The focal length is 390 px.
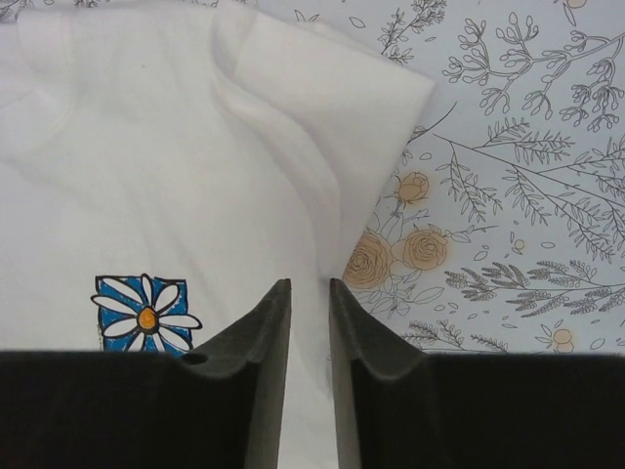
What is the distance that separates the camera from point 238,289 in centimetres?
26.2

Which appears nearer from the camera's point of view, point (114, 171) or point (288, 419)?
point (114, 171)

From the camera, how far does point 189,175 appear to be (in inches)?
9.83

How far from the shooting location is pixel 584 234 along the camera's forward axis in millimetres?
227

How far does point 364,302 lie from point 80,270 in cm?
20.4

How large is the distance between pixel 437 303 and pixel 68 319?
26.6cm

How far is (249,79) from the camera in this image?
23.2cm

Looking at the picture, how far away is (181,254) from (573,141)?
252 millimetres

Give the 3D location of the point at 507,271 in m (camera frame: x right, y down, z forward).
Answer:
(0.121, 0.020, 0.237)

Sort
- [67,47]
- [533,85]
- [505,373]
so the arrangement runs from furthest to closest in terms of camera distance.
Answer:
[67,47] → [533,85] → [505,373]

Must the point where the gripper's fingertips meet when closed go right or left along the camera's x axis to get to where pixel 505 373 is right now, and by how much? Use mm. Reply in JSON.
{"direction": "right", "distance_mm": 18}

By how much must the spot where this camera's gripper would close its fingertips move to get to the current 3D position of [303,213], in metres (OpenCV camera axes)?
(-0.005, -0.035, 0.096)

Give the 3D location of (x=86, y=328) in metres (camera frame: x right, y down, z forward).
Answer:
(-0.169, 0.067, 0.284)

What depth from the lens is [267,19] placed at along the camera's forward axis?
0.223 metres

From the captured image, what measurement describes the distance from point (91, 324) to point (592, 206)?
1.130ft

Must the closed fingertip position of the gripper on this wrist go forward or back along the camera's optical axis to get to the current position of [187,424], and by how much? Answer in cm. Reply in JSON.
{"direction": "back", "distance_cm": 11.3}

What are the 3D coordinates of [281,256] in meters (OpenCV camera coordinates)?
(-0.020, 0.012, 0.253)

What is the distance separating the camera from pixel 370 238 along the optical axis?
244 mm

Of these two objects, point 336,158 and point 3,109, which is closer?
point 336,158

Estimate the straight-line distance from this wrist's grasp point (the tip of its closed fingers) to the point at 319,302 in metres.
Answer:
0.111

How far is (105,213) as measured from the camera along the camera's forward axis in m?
0.262

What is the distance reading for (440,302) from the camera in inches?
9.72

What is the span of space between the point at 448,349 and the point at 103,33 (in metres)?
0.300

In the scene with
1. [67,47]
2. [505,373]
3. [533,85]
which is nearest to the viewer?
[505,373]

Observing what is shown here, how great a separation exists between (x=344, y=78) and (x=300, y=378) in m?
0.201

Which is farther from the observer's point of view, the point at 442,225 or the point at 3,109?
the point at 3,109

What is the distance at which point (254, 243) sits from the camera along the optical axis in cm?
25.4
